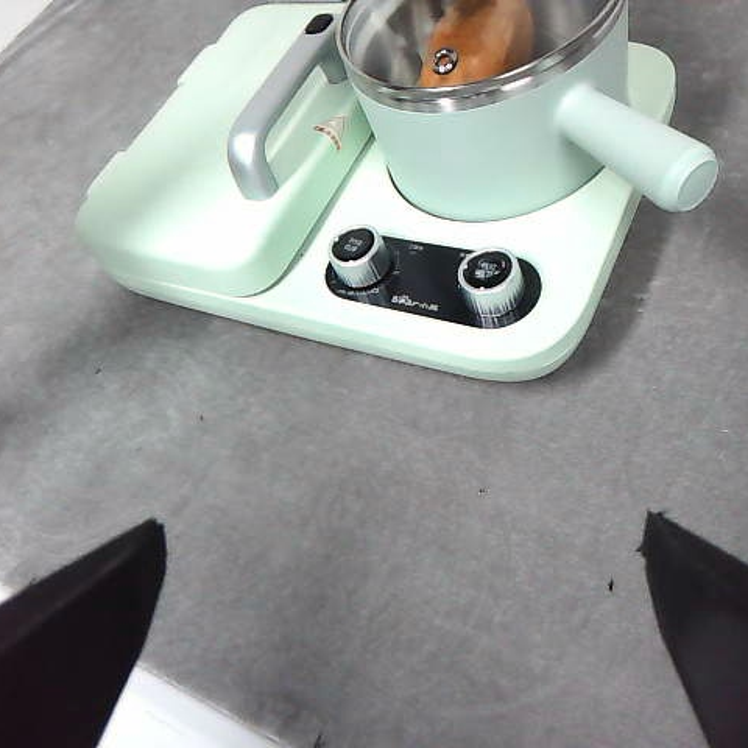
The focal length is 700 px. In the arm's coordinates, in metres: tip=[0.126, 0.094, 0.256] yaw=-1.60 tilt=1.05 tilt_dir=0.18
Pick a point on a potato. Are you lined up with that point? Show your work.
Potato: at (477, 28)
Where the gripper would land if lowered vertically: below the image
Error right in the image ≈ 0.008 m
Error up in the image ≈ 0.330 m
Image right, in the arm's axes = (cos(yaw), sin(yaw)) = (cos(-1.60), sin(-1.60)) = (-0.029, -1.000)
Image up, in the arm's axes = (-sin(yaw), cos(yaw)) = (1.000, -0.029)
Move = error right * image right + error up * image up = 0.008 * (-0.029, -1.000) + 0.330 * (1.000, -0.029) = (0.330, -0.018) m
New position = tip + move = (0.126, 0.094) + (0.330, -0.018) = (0.456, 0.076) m
Length of the move = sqrt(0.330^2 + (-0.018)^2) = 0.330 m
Lined up (within 0.02 m)? 0.330 >= 0.02, so no
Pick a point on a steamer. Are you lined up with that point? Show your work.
Steamer: at (493, 131)
Where the gripper would land if lowered vertically: below the image
Error right in the image ≈ 0.007 m
Error up in the image ≈ 0.269 m
Image right, in the arm's axes = (cos(yaw), sin(yaw)) = (cos(-1.60), sin(-1.60)) = (-0.029, -1.000)
Image up, in the arm's axes = (-sin(yaw), cos(yaw)) = (1.000, -0.029)
Move = error right * image right + error up * image up = 0.007 * (-0.029, -1.000) + 0.269 * (1.000, -0.029) = (0.269, -0.015) m
New position = tip + move = (0.126, 0.094) + (0.269, -0.015) = (0.395, 0.079) m
Length of the move = sqrt(0.269^2 + (-0.015)^2) = 0.269 m
Lined up (within 0.02 m)? 0.269 >= 0.02, so no
